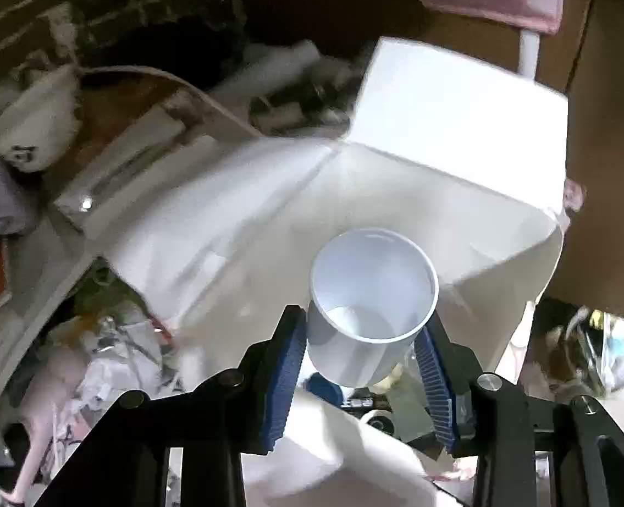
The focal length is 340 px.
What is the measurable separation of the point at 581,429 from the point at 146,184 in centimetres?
29.7

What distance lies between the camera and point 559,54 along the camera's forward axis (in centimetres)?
27.8

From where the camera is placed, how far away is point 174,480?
204 millimetres

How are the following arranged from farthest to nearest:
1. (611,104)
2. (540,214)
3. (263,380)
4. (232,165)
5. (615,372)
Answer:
(615,372) → (611,104) → (232,165) → (540,214) → (263,380)

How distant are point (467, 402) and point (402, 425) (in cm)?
16.9

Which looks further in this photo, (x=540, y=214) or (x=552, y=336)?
(x=552, y=336)

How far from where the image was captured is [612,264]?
434 mm

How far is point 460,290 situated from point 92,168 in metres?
0.321

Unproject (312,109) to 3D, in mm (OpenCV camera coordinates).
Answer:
(-2, -172, 379)

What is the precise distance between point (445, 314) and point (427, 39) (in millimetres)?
364

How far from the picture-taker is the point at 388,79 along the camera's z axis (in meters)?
0.178

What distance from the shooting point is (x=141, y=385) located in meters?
0.256

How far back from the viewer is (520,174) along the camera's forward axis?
0.163m

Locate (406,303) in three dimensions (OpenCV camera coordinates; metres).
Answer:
(0.031, 0.017, 0.109)

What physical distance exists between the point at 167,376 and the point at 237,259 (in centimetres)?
16.9

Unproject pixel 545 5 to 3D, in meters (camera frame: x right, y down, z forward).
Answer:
(0.249, -0.274, 0.228)

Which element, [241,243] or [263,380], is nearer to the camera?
[263,380]

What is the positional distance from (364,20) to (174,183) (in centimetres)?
38.4

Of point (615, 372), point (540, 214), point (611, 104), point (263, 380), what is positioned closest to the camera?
point (263, 380)

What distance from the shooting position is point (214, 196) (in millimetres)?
188

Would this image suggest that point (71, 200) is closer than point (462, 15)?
Yes

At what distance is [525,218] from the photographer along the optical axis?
172 mm

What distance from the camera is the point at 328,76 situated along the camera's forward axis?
0.402 meters
